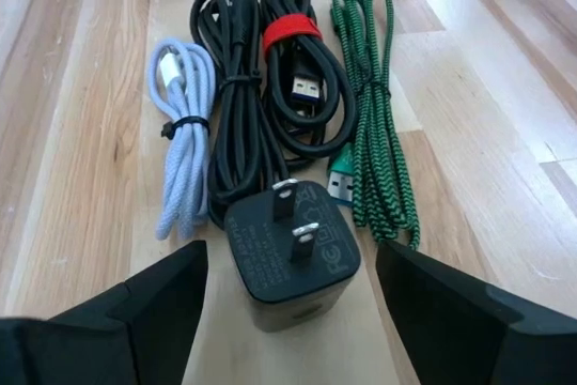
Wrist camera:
The hand-frame displacement from the fingertips to the black plug block at [269, 244] is 8 millimeters left, 10 millimeters up and 11 millimeters back.
